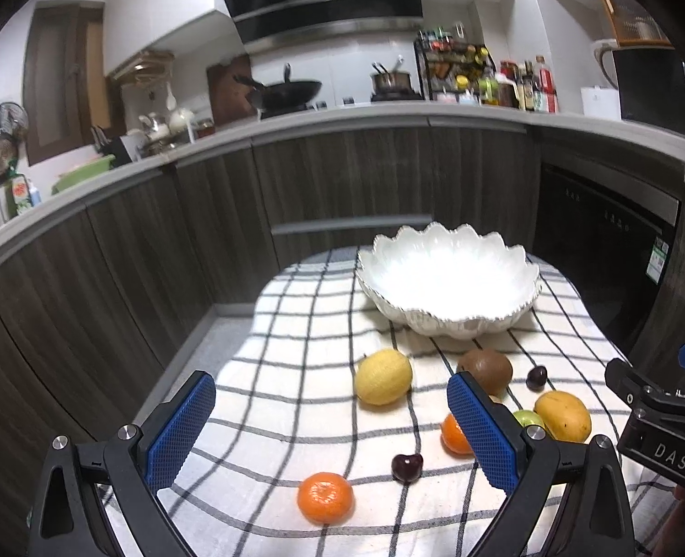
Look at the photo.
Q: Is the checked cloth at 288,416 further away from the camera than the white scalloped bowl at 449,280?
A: no
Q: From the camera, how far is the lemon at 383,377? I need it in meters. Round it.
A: Roughly 0.26 meters from the viewpoint.
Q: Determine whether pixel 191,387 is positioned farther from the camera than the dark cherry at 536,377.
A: no
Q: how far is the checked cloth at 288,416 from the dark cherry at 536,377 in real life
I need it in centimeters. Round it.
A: I'd say 29 centimeters.
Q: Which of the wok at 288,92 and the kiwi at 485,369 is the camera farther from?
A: The wok is the farther one.
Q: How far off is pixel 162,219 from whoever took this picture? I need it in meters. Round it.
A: About 0.91 meters.
